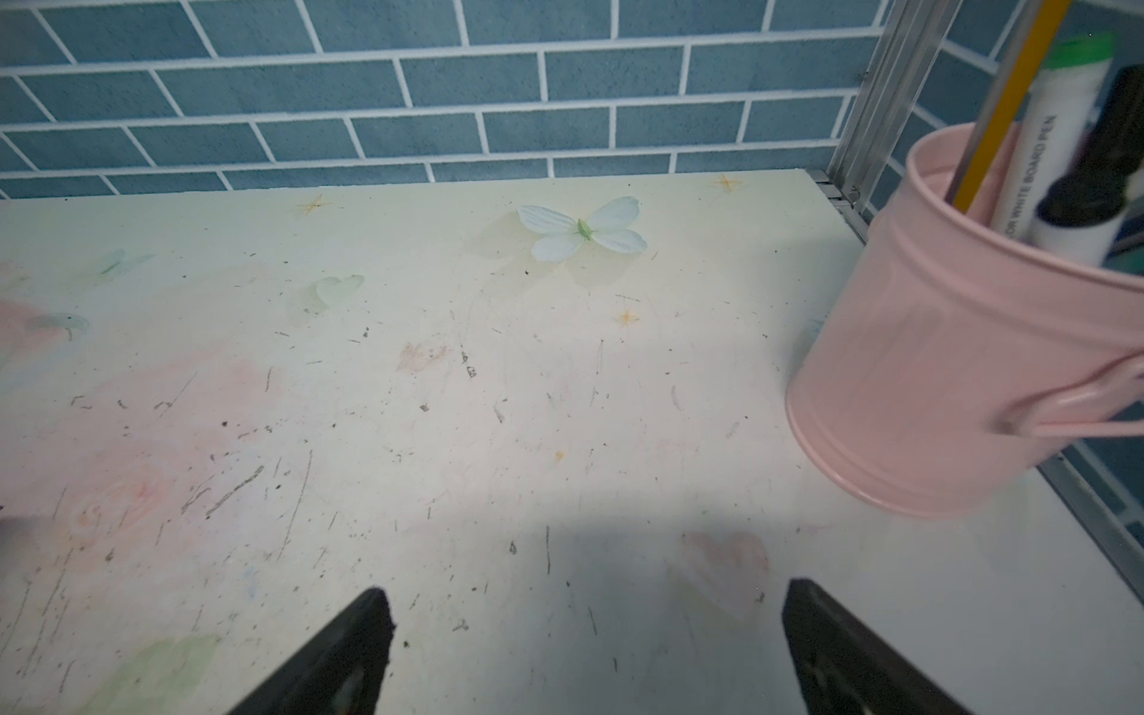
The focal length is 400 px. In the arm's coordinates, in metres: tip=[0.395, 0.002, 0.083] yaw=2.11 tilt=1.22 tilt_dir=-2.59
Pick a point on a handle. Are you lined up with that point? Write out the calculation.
Handle: pixel (1046, 425)
Spot straight below the gripper: (587, 664)
Offset right in the picture ≈ 0.137 m
Offset up in the picture ≈ 0.043 m
Picture right, in the arm's axes = (cos(yaw), sin(yaw)) = (cos(2.11), sin(2.11)) = (-0.513, 0.858)
Picture up, in the arm's axes = (-sin(yaw), cos(yaw)) = (-0.858, -0.513)
Move = offset right · picture right + offset up · picture up = 0.137 · (-0.513, 0.858) + 0.043 · (-0.858, -0.513) = (-0.107, 0.095) m
Target = tip + move = (0.395, 0.002) + (-0.107, 0.095) = (0.288, 0.097) m
Length of the move = √((-0.107)² + 0.095²) = 0.143 m
Lined up (within 0.02 m)? 0.143 ≥ 0.02, so no
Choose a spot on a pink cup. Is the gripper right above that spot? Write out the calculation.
Pink cup: pixel (975, 358)
Spot straight below the gripper: (587, 664)
Offset right in the picture ≈ 0.122 m
Offset up in the picture ≈ 0.059 m
Picture right, in the arm's axes = (cos(yaw), sin(yaw)) = (cos(2.11), sin(2.11)) = (-0.513, 0.858)
Picture up, in the arm's axes = (-sin(yaw), cos(yaw)) = (-0.858, -0.513)
Move = offset right · picture right + offset up · picture up = 0.122 · (-0.513, 0.858) + 0.059 · (-0.858, -0.513) = (-0.113, 0.074) m
Target = tip + move = (0.395, 0.002) + (-0.113, 0.074) = (0.282, 0.076) m
Length of the move = √((-0.113)² + 0.074²) = 0.135 m
Lined up (within 0.02 m)? 0.135 ≥ 0.02, so no
